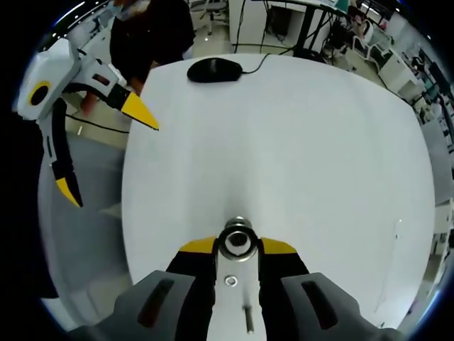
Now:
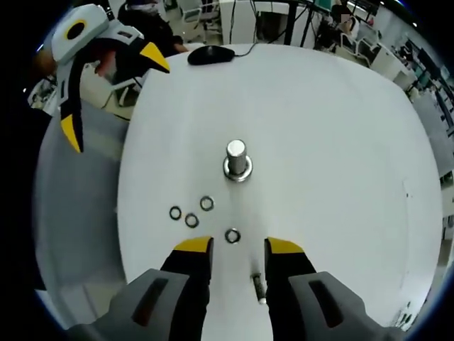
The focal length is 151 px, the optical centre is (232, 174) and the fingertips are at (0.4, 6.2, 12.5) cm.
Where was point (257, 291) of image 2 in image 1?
[247, 323]
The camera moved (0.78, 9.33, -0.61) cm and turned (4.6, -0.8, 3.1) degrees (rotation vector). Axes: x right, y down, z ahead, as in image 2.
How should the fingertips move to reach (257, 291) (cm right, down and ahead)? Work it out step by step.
In image 1: (247, 323)
Lens distortion: too large to triangulate
Estimated depth: about 13.6 cm
Right of the camera: about 3.0 cm
Down from the camera: about 13.9 cm
From the fingertips = (right, down, depth) - fingertips = (3.0, 13.9, 13.6) - (0.4, 6.2, 12.5) = (2.6, 7.7, 1.1) cm
Between the fingers? no
